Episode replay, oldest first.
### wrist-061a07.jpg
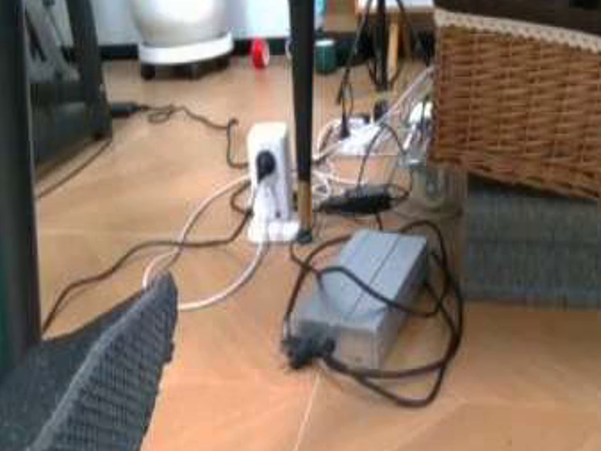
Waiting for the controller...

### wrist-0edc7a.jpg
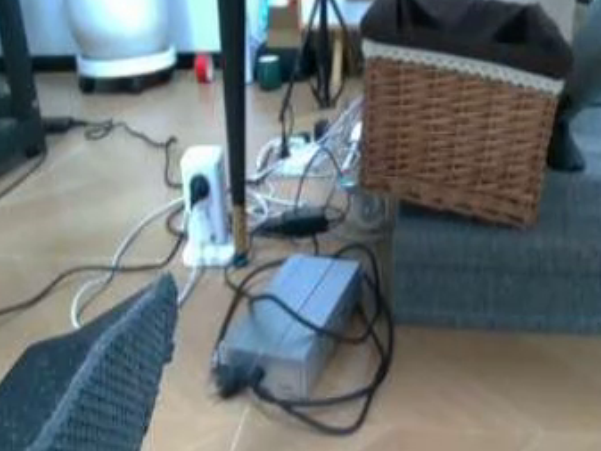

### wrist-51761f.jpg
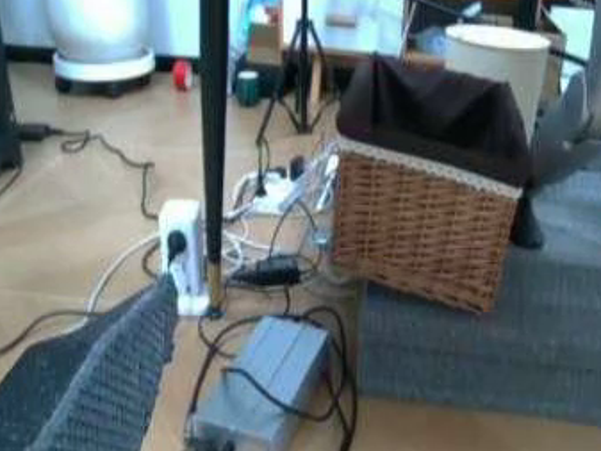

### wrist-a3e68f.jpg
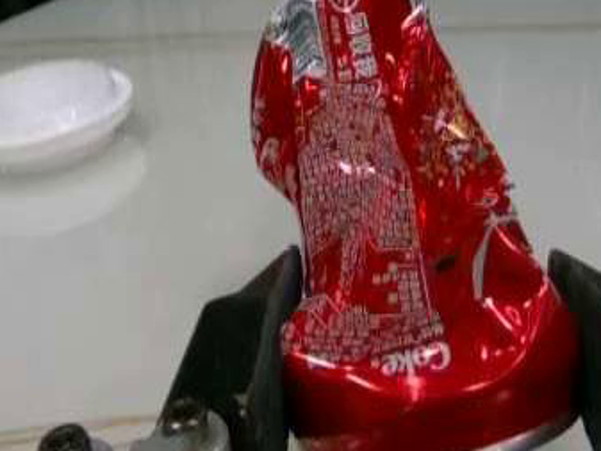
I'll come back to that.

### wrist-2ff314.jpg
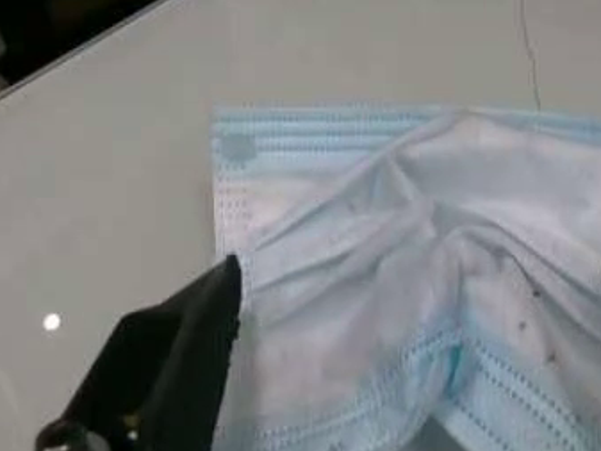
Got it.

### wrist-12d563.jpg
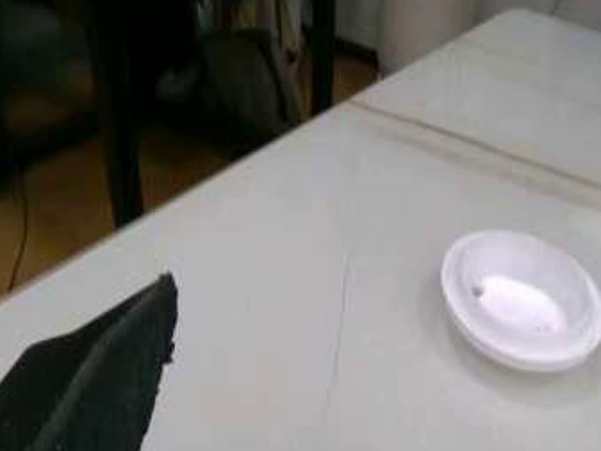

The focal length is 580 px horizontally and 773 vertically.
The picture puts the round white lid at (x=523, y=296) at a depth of 1 foot.
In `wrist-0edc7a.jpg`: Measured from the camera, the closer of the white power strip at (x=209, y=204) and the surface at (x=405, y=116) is the surface at (x=405, y=116).
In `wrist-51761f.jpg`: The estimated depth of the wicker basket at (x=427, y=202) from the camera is 3 feet.
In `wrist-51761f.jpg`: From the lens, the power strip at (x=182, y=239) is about 4 feet away.
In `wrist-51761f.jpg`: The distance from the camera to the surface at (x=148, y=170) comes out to 6 feet.
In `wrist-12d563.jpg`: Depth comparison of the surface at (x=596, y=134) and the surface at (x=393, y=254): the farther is the surface at (x=596, y=134).
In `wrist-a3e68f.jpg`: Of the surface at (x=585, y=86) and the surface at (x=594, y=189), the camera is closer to the surface at (x=594, y=189).
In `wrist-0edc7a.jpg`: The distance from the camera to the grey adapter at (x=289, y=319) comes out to 3 feet.
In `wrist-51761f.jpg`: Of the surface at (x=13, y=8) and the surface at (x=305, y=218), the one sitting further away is the surface at (x=13, y=8).
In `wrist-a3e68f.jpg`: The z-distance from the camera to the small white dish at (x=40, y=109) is 1 foot.
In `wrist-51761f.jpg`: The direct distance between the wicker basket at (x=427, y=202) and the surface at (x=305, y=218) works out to 2 feet.
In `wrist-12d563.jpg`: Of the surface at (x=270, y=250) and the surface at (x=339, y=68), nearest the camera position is the surface at (x=270, y=250).
